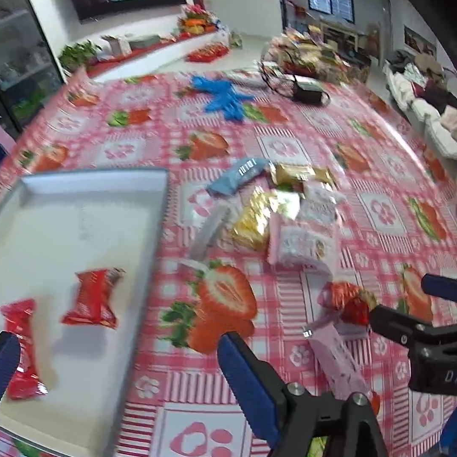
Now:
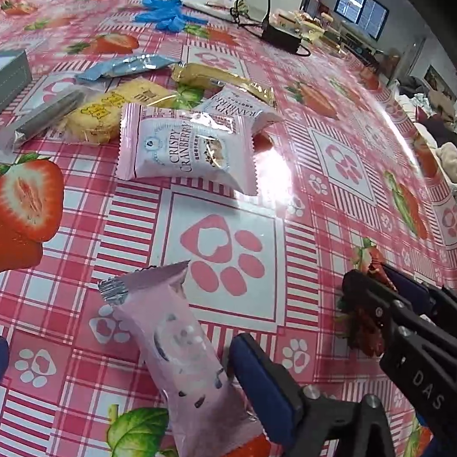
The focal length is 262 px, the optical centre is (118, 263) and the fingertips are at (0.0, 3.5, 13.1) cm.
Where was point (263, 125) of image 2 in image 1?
[335, 208]
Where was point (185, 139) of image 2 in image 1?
[305, 242]
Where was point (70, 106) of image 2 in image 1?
[227, 221]
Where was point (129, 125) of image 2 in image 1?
[274, 234]
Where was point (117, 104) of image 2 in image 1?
[257, 216]
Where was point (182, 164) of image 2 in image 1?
[305, 258]
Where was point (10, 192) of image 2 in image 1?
[215, 291]
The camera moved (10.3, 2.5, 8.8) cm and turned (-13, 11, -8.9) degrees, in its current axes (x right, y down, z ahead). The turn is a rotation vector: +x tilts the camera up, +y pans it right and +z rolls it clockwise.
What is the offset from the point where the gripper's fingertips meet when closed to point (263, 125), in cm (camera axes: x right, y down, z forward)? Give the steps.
Match in image 1: (335, 208)
Lens distortion: too large to triangulate
Estimated depth ≈ 14.4 cm
Right of the camera ≈ 10.2 cm
Down from the camera ≈ -9.7 cm
Offset = (right, down, depth) - fingertips = (10.2, -9.7, 14.4) - (0.0, 3.5, 13.1) = (10.2, -13.2, 1.3) cm
Would the fingertips close on that exact spot? no
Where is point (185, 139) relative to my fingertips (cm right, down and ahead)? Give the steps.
Match in image 1: (305, 242)
Lens distortion: too large to triangulate
Estimated depth ≈ 12.5 cm
Right of the camera ≈ 3.6 cm
Down from the camera ≈ -6.6 cm
Offset = (right, down, depth) - fingertips = (3.6, -6.6, 12.5) - (0.0, 3.5, 13.1) = (3.6, -10.1, -0.6) cm
Would the fingertips close on that exact spot? no
